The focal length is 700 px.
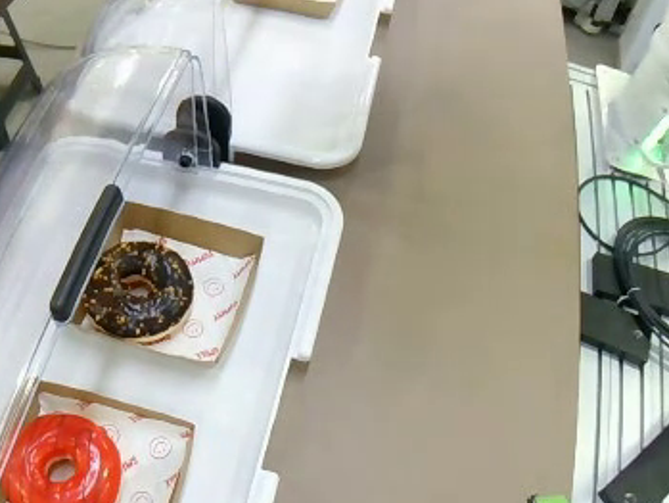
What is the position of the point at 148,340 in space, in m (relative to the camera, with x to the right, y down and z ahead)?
(-0.149, 0.071, 0.542)

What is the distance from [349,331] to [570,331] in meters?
0.215

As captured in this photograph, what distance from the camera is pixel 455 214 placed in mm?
693

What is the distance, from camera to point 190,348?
0.558 m

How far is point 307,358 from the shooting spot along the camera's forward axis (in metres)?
0.554

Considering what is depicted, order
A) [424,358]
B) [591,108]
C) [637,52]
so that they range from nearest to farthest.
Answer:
[424,358]
[591,108]
[637,52]

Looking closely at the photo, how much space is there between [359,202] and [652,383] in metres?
0.430

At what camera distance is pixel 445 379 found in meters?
0.591

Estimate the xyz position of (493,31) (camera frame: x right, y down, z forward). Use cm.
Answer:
(21.2, -29.2, 87.8)

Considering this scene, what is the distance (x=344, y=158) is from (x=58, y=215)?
325 millimetres

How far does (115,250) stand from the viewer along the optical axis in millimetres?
575

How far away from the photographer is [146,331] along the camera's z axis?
1.789ft

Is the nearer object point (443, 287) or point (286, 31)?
point (443, 287)

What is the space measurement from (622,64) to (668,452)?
200.4 centimetres

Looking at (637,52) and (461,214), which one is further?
(637,52)

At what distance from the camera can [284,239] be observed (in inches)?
24.98

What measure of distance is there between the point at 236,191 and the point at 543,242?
0.311 m

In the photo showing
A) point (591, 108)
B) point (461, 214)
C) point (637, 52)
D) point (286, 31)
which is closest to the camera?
point (461, 214)

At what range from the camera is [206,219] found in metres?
0.607

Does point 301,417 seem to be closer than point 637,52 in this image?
Yes

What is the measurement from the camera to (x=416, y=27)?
856mm

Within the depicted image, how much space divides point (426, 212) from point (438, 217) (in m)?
0.013

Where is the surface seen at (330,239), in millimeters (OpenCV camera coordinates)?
(-3, -11, 626)
